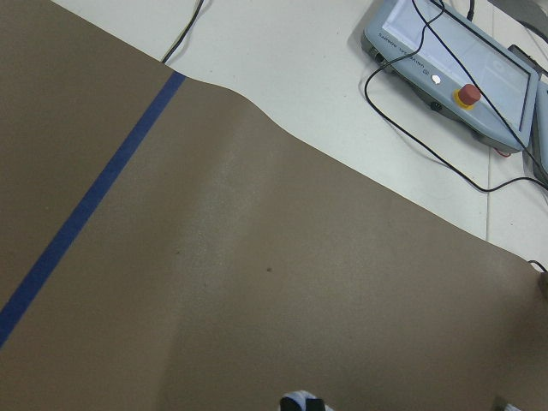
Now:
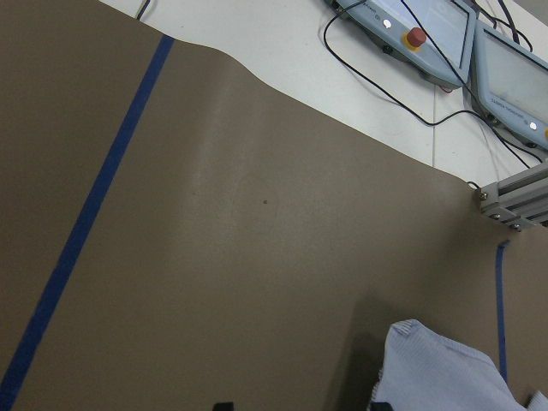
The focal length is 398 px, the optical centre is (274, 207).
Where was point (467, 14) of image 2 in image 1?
[527, 74]
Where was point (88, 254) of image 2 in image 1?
[30, 321]
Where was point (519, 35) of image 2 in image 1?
out of view
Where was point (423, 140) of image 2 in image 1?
[475, 208]
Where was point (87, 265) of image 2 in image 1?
[25, 334]
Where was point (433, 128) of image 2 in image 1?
[487, 195]
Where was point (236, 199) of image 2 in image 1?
[232, 264]
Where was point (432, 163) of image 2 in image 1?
[486, 236]
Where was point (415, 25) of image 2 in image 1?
[468, 82]
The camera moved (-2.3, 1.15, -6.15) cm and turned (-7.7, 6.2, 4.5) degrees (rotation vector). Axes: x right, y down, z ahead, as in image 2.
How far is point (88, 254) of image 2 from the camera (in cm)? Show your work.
Same point in image 1: (30, 321)
Lens distortion: small
With the camera's turn undone = (30, 321) rotated by (7.7, -6.2, -4.5) degrees = (-16, 292)
Disparity in x = -16 - 88 = -104 px
Pixels from centre = -16 - 274 = -290 px
Depth = (focal length × move right - pixels from centre × move ahead) / disparity = (398 × (-2.3) - (-290) × (-6.15)) / (-104) = (-915.4 - 1783.5) / (-104) = -2698.9 / (-104) = 26.0 cm
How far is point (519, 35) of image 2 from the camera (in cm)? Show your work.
Same point in image 1: out of view, so can't triangulate
Depth ≈ 88.4 cm
